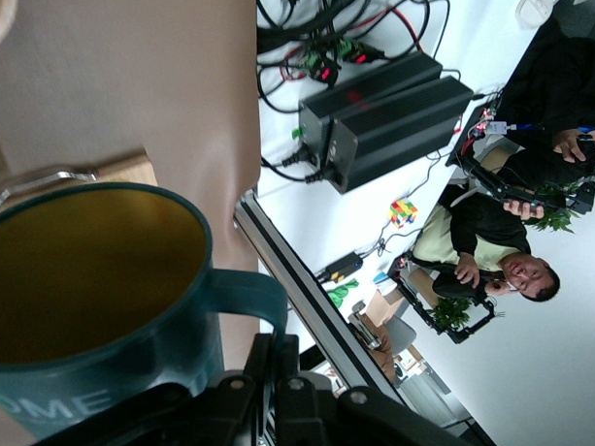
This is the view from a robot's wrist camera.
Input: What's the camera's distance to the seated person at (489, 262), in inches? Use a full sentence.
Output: Measured from the camera, the seated person at (489, 262) is 74.4in away.
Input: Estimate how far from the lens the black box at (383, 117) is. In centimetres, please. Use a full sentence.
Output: Along the camera's viewing axis, the black box at (383, 117) is 53.7cm out.
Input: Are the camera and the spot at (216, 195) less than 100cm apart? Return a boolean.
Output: True
